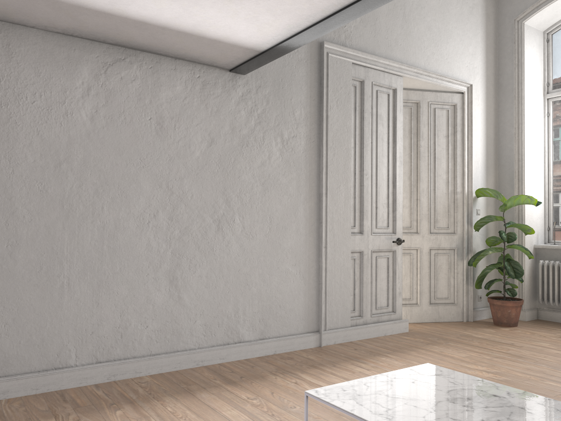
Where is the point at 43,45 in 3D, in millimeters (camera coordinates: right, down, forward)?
(-1624, -1161, 3330)

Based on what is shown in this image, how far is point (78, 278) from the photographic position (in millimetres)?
3434

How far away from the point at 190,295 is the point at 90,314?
2.55 feet

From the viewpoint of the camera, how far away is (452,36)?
589 cm

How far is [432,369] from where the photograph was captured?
2.53 m

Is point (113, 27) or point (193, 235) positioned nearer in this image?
point (113, 27)

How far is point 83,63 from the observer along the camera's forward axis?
3.48m

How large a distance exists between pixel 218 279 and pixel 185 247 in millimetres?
402

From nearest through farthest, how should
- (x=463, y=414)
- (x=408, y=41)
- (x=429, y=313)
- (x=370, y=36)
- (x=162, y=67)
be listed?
(x=463, y=414), (x=162, y=67), (x=370, y=36), (x=408, y=41), (x=429, y=313)

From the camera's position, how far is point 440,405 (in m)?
2.02

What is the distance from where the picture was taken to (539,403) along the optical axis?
205cm

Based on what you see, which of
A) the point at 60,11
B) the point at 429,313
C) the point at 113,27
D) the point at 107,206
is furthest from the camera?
the point at 429,313

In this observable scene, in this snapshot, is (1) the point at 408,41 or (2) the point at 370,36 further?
(1) the point at 408,41

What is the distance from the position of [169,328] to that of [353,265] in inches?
79.8

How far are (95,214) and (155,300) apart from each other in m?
0.80

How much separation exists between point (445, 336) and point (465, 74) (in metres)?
3.20

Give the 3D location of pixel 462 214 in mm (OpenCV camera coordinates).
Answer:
(2237, -8, 5965)

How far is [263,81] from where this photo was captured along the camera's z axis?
4.34 meters

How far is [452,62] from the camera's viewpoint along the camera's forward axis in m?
5.87

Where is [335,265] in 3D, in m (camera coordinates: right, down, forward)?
(0.54, 0.50, 4.78)

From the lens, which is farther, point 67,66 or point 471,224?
point 471,224

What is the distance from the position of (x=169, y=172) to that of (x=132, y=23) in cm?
113

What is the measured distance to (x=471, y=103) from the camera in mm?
6016
